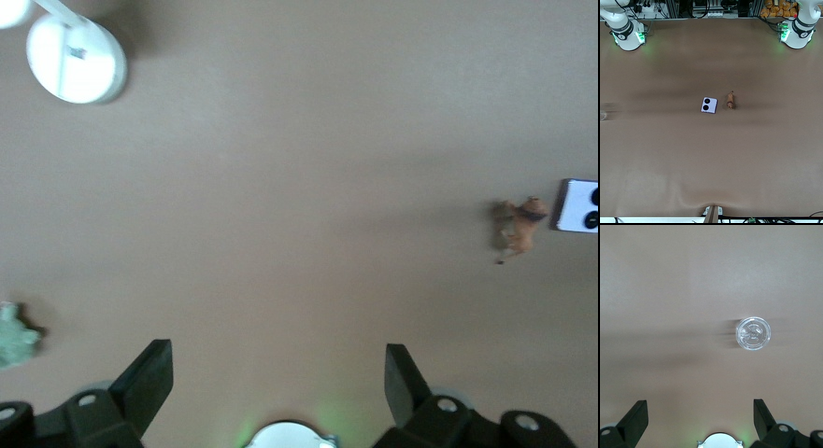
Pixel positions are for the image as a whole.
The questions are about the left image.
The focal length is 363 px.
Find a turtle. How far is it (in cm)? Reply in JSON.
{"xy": [17, 335], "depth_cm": 61.9}
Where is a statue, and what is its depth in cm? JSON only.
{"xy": [516, 227], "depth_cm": 56.5}
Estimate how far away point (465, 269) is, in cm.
62.7
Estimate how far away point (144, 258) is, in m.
0.615
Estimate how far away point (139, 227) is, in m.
0.602
